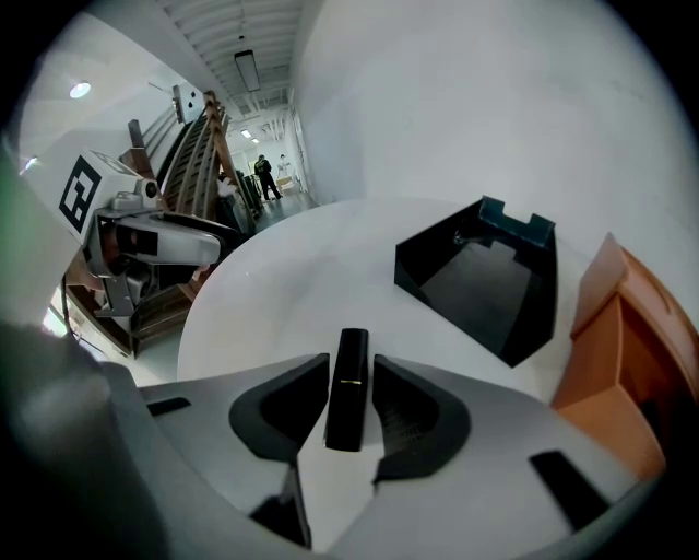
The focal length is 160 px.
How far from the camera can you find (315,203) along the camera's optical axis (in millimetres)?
3001

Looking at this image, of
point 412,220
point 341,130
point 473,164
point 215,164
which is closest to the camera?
point 412,220

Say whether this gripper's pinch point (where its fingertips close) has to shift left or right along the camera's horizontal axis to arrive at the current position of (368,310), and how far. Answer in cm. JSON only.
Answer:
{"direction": "right", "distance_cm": 2.3}

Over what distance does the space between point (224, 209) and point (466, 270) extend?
8.079 feet

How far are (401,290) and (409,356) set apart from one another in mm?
67

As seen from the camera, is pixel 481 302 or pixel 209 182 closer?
pixel 481 302

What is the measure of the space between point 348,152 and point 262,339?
123.6cm

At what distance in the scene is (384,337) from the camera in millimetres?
125

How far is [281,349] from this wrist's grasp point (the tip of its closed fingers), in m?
0.056

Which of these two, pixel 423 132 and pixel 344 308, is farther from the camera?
pixel 423 132

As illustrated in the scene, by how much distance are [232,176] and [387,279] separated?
2.970 m

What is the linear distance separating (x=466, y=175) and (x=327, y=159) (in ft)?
5.010

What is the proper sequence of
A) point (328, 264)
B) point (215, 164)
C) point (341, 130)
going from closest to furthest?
point (328, 264)
point (341, 130)
point (215, 164)

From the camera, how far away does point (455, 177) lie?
1.265ft

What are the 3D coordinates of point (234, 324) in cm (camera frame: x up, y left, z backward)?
(-5.0, 12.4, -15.2)

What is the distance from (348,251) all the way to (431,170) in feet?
1.546

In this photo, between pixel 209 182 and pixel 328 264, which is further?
pixel 209 182

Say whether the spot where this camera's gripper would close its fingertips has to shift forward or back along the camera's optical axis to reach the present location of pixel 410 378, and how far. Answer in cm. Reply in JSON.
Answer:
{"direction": "back", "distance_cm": 3.3}

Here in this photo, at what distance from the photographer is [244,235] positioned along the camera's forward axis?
2028 millimetres

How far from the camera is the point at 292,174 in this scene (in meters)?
3.642

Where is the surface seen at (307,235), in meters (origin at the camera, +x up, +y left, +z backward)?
(0.074, 0.077, -0.283)

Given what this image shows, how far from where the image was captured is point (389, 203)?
360 millimetres

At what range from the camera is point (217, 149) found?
1.659m

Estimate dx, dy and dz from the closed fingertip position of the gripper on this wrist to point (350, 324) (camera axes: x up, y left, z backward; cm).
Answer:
(1.3, -0.6, -3.2)

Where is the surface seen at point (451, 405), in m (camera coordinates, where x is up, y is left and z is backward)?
(-0.052, -0.041, -0.051)

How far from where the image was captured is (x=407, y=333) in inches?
4.90

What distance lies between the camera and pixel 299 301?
16.7 cm
